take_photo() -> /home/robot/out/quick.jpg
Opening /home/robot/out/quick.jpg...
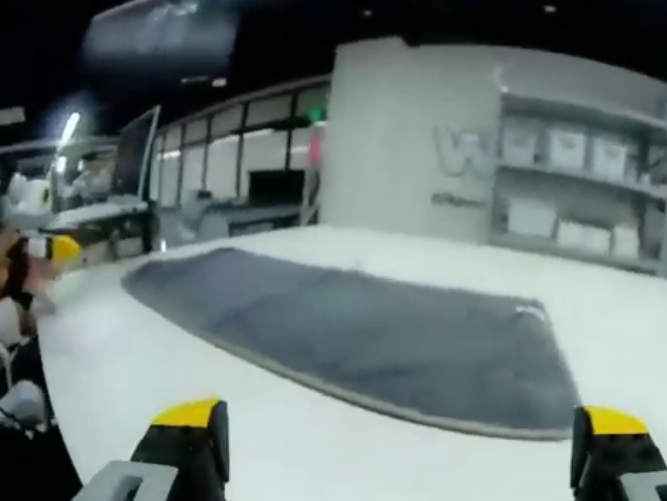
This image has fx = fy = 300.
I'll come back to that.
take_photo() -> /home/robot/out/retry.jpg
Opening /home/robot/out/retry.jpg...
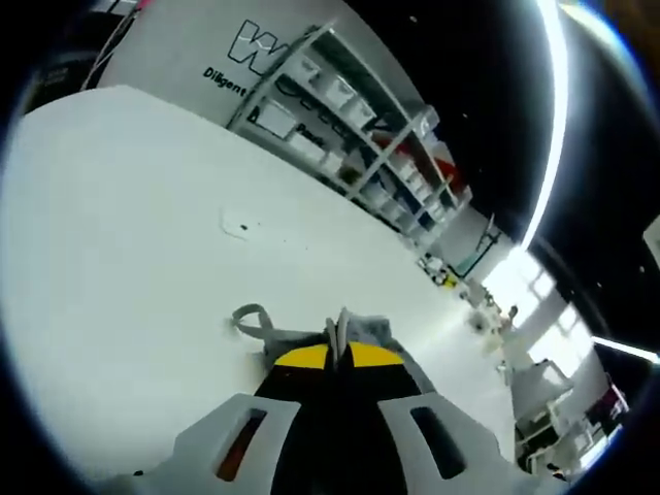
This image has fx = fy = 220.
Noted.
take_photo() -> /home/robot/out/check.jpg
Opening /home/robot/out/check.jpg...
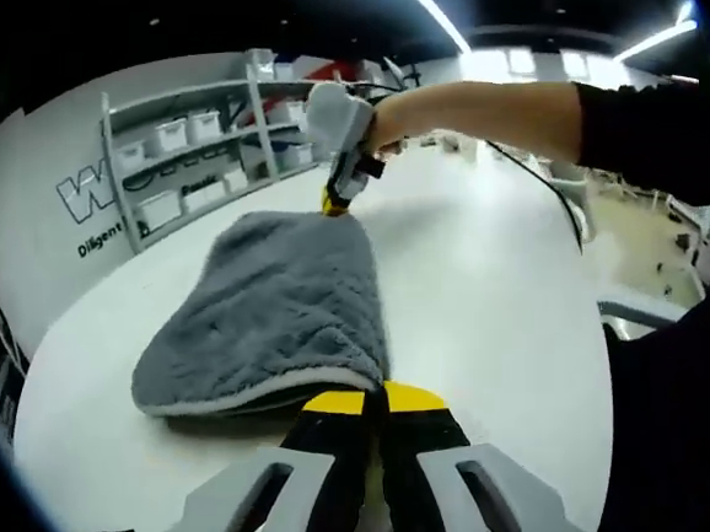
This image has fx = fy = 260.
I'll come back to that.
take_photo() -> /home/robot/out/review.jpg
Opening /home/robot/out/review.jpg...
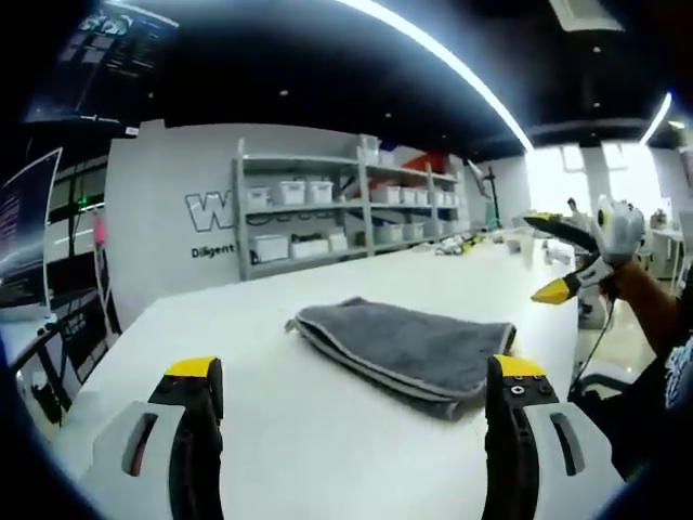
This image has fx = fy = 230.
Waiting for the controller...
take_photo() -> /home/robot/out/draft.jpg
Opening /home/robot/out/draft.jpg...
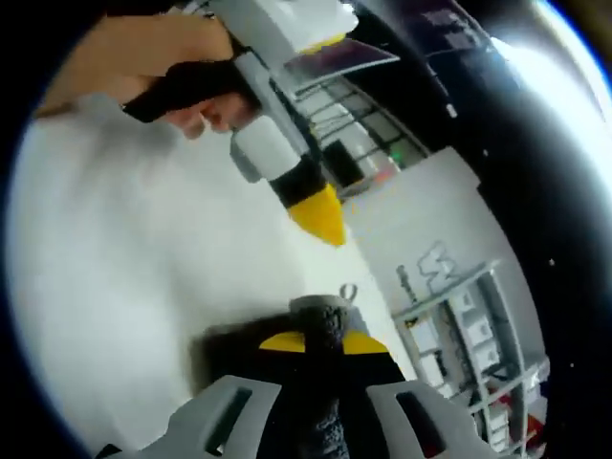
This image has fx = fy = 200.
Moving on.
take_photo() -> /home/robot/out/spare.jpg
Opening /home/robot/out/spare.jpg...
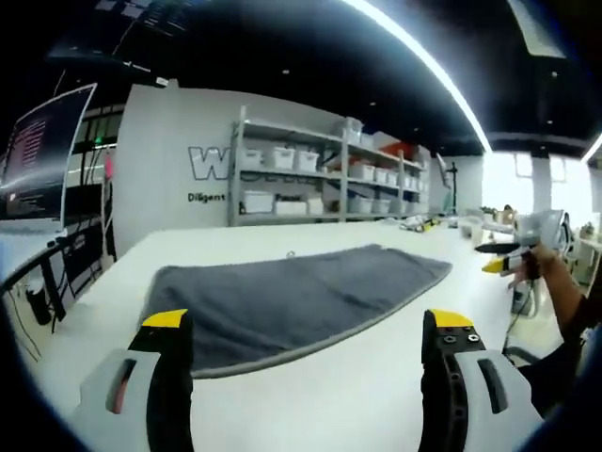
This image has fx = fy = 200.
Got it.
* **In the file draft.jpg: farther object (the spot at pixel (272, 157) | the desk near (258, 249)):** the desk near (258, 249)
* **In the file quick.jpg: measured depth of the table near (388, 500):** 0.120m
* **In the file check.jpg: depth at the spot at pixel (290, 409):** 0.124m
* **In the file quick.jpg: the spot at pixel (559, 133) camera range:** 1.508m
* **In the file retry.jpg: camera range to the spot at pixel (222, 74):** 1.460m
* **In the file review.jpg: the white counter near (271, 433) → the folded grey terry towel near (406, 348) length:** 0.190m
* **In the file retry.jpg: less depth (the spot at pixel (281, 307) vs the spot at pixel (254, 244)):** the spot at pixel (281, 307)
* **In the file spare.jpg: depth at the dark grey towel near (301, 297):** 0.329m
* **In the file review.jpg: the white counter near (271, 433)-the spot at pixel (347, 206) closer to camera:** the white counter near (271, 433)
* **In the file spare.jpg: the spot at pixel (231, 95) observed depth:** 2.396m
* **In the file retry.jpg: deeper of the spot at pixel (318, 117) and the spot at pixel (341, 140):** the spot at pixel (341, 140)
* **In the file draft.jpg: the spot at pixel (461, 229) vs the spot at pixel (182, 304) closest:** the spot at pixel (182, 304)
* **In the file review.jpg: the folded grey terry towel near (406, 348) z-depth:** 0.271m
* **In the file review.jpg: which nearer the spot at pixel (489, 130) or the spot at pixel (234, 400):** the spot at pixel (234, 400)
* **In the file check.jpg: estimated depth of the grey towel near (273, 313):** 0.164m
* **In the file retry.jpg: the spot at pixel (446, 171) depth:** 4.072m
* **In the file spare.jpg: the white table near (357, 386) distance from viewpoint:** 0.137m
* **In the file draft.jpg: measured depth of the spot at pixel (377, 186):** 2.725m
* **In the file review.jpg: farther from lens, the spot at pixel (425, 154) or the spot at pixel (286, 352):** the spot at pixel (425, 154)
